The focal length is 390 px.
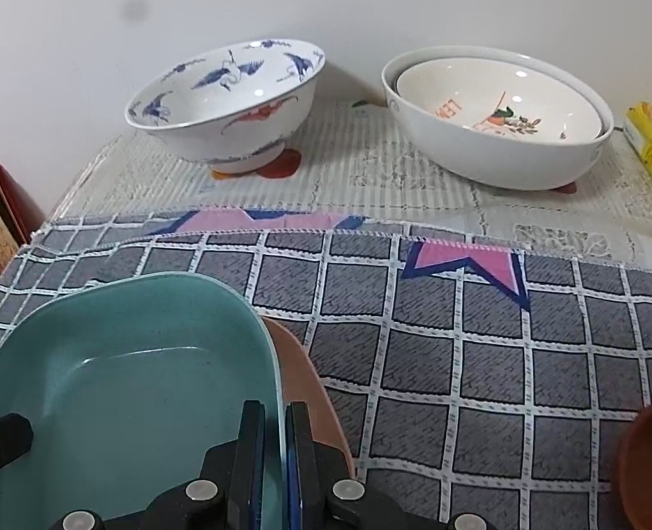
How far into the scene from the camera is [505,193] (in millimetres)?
282

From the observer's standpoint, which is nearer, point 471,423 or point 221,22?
point 471,423

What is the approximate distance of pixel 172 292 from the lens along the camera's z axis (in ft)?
0.46

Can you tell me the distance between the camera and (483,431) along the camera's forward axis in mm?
171

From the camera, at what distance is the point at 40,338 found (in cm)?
14.3

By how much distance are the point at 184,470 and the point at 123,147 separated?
0.42m

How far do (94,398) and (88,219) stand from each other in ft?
0.81

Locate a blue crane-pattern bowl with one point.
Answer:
(228, 103)

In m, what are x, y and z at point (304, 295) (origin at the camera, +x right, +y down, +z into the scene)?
(-0.013, 0.018, 0.235)

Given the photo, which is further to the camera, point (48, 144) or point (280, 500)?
point (48, 144)

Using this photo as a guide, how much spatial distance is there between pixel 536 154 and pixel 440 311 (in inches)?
4.76

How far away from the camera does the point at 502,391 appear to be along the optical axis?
183 mm

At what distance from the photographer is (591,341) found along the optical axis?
0.630 feet

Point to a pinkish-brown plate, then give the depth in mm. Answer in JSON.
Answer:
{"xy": [304, 377], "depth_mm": 160}

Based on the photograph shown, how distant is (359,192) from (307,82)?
9.3 centimetres

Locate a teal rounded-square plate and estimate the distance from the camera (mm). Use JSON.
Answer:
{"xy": [126, 389], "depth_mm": 141}

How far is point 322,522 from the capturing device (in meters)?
0.07

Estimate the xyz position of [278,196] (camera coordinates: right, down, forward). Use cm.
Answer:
(-3.7, -5.4, 30.9)

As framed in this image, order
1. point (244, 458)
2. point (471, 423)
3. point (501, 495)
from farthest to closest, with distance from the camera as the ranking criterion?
point (471, 423), point (501, 495), point (244, 458)

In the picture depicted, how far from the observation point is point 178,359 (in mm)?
144
